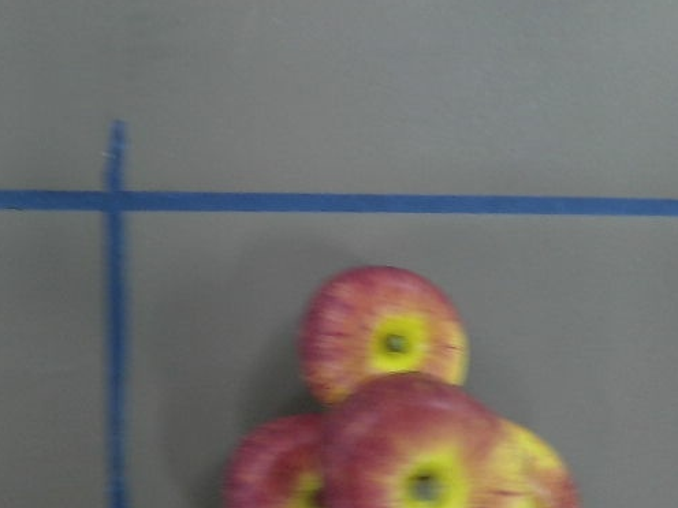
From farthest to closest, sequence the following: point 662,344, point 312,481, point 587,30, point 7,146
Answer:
point 587,30 > point 662,344 > point 7,146 > point 312,481

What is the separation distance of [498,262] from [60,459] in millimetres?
257

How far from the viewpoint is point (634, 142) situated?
383mm

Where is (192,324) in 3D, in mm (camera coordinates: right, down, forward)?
(-78, 38, 333)

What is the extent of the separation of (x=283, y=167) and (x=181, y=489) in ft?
0.592

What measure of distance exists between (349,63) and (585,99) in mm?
140

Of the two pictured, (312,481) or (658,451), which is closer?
(312,481)

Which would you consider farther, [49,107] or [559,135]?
[559,135]

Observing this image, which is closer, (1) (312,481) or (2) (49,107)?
(1) (312,481)

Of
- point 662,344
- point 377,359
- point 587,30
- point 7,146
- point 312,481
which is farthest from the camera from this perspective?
point 587,30

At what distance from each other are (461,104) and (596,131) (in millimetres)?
81

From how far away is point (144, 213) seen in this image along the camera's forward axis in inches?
13.29

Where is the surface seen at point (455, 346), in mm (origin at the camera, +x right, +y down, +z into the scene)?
(58, 46, 316)

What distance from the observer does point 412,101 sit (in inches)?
14.57

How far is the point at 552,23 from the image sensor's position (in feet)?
1.278

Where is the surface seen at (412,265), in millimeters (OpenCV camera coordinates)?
(40, 7, 353)

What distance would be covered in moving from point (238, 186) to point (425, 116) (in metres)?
0.114

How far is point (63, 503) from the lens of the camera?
12.24 inches

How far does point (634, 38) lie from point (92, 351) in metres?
0.361

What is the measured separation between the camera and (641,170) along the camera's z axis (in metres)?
0.381

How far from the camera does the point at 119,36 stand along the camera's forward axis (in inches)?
13.70

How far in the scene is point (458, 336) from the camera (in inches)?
12.53

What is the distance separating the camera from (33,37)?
0.341 m
